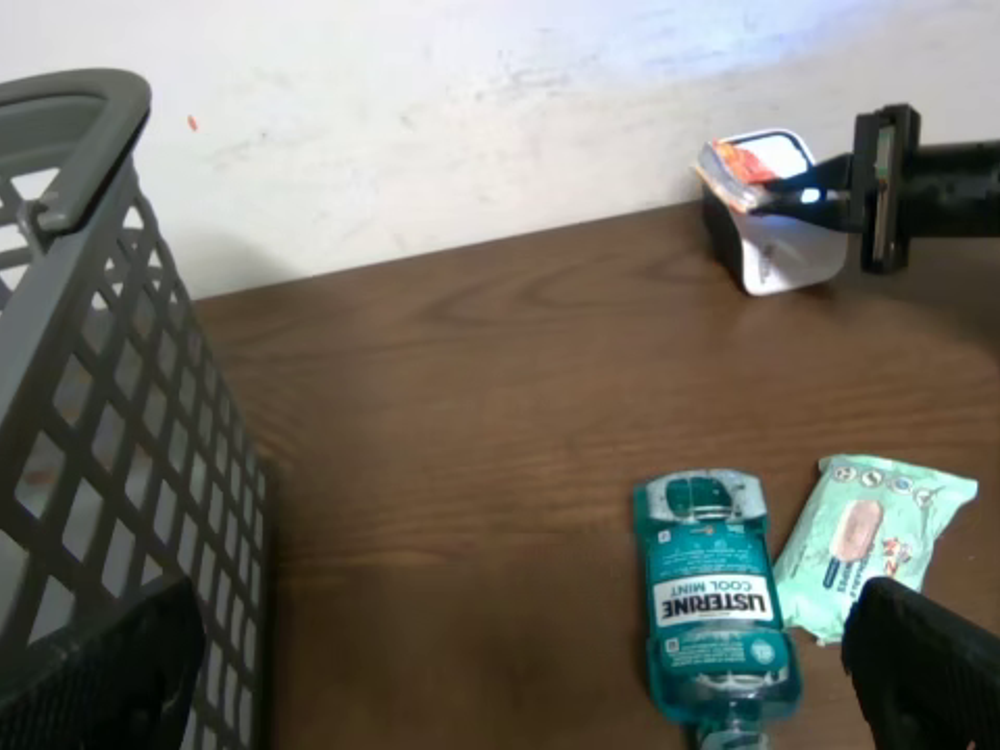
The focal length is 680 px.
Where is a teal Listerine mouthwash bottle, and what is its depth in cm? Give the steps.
Location: (723, 673)
Opposite edges: (650, 621), (775, 600)
Span in the image = √((775 − 650)² + (621 − 600)²) = 127 px
Physical span ≈ 6.4 cm
Distance = focal length × physical span / span in the image = 680 × 6.4 / 127 = 34.3 cm
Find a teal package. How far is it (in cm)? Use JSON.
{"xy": [880, 509], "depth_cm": 37.1}
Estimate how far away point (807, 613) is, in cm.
34.8
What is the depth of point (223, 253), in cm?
64.7
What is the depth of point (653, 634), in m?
0.35
